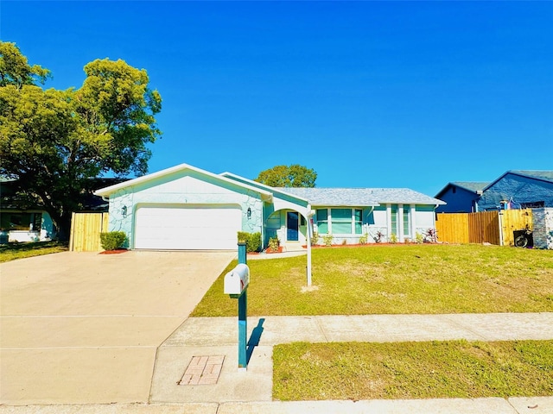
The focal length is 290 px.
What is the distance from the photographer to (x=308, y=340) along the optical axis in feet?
15.2

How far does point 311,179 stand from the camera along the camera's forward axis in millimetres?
48594

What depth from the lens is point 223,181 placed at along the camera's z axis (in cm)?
1570

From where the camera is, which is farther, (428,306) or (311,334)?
(428,306)

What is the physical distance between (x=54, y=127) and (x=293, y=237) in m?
15.1

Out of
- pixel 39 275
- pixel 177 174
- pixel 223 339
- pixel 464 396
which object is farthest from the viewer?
pixel 177 174

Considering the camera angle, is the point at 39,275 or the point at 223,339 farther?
the point at 39,275

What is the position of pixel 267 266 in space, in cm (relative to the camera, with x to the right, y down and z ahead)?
(-34, 221, 1101)

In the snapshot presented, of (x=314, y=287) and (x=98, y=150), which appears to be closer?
(x=314, y=287)

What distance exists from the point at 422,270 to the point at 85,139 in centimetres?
1962

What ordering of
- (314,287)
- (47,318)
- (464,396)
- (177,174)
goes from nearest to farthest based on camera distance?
(464,396), (47,318), (314,287), (177,174)

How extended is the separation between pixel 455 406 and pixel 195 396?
2.74 meters

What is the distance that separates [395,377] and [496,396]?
1012mm

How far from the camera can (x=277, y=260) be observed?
12.1 metres

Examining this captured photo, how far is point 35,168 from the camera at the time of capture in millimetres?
19078

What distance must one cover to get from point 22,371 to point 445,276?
9.98 metres

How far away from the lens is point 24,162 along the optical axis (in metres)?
18.4

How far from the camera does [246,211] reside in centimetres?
1548

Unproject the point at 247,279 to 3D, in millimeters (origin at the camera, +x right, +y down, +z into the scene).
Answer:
(-385, 970, 3916)

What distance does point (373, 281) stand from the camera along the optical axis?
8.52 m

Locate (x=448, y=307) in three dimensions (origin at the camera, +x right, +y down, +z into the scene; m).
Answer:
(3.76, 2.19, 6.42)

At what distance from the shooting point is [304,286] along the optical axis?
317 inches

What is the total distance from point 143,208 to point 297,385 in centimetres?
1456
